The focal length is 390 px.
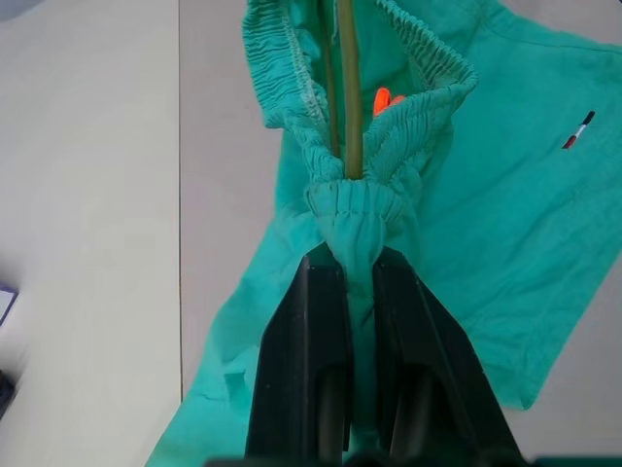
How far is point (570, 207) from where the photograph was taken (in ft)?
0.711

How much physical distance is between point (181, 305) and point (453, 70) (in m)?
0.253

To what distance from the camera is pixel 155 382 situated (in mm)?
283

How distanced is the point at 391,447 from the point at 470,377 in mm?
19

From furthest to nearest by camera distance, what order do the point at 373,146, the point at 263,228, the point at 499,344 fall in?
1. the point at 263,228
2. the point at 499,344
3. the point at 373,146

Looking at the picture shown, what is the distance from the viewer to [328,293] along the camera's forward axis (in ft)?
0.227

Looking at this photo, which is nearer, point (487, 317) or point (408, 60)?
point (408, 60)

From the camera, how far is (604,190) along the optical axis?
21.3cm

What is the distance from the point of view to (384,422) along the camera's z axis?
67 millimetres

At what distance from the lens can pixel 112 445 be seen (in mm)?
278

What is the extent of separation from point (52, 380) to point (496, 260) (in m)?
0.361

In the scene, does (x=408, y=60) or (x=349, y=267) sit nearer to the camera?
(x=349, y=267)

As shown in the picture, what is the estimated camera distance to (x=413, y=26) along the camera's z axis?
125 millimetres

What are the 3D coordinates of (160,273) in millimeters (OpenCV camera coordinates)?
(-124, 33, 319)

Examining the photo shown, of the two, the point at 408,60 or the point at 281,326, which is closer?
the point at 281,326

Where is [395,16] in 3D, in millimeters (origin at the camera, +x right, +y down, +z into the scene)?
(29, -75, 130)

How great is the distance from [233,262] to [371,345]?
0.233 metres

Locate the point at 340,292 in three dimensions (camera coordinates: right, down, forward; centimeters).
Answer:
(0.6, 1.1, 7.0)

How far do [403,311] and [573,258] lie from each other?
19.0cm

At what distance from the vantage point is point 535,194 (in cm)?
22.7

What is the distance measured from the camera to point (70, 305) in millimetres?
347

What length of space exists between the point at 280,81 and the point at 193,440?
228 millimetres

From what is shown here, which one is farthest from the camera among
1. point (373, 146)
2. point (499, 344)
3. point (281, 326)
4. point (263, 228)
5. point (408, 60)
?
point (263, 228)
